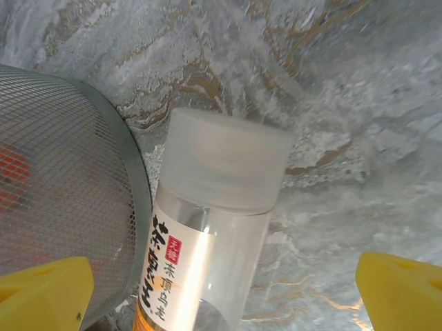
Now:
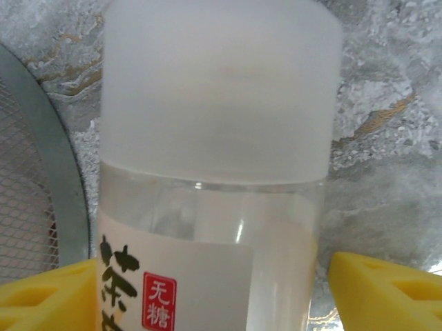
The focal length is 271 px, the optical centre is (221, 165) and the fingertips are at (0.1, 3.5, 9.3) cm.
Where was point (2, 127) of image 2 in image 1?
[104, 150]
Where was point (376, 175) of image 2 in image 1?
[329, 191]
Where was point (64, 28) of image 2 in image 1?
[140, 86]
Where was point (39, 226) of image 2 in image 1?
[125, 212]
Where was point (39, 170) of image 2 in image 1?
[125, 178]
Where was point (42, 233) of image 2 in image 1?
[127, 216]
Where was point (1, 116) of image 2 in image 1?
[103, 142]
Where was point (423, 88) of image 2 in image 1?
[357, 138]
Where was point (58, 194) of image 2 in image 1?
[135, 193]
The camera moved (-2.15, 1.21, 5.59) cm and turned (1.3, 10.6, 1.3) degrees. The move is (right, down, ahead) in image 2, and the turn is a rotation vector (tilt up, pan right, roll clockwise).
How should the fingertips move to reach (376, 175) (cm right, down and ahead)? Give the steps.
Match in image 1: (329, 191)
Lens distortion: small
Without the rotation = (329, 191) rotated by (-1.3, -10.6, -1.3) degrees = (275, 194)
Parallax in x = 275 - 376 = -101 px
Pixels from centre = 275 - 221 = 54 px
Depth = (focal length · move right - pixels from centre · move ahead) / parallax = (271 · (-2.15) - 54 · 5.59) / (-101) = (-582.65 - 301.86) / (-101) = -884.51 / (-101) = 8.8 cm
Right of the camera = (x - centre x) · depth / focal length = (376 - 221) · 8.8 / 271 = 5.0 cm
Down from the camera = (y - centre y) · depth / focal length = (175 - 165) · 8.8 / 271 = 0.3 cm
From the fingertips = (right, down, depth) - fingertips = (5.0, 0.3, 8.8) - (0.1, 3.5, 9.3) = (4.9, -3.2, -0.5) cm
If I closed now, would that point be between the fingertips? no
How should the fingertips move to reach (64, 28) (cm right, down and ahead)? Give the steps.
Match in image 1: (140, 86)
Lens distortion: small
Without the rotation = (140, 86) rotated by (-1.3, -10.6, -1.3) degrees = (80, 89)
Parallax in y = 89 - 28 = 61 px
Pixels from centre = 89 - 165 = -76 px
Depth = (focal length · move down - pixels from centre · move ahead) / parallax = (271 · 1.21 - (-76) · 5.59) / 61 = (327.91 - (-424.84)) / 61 = 752.75 / 61 = 12.3 cm
Right of the camera ≈ -7.3 cm
Down from the camera ≈ -6.3 cm
From the fingertips = (right, down, depth) - fingertips = (-7.3, -6.3, 12.3) - (0.1, 3.5, 9.3) = (-7.4, -9.8, 3.0) cm
If I closed now, would that point be between the fingertips? no
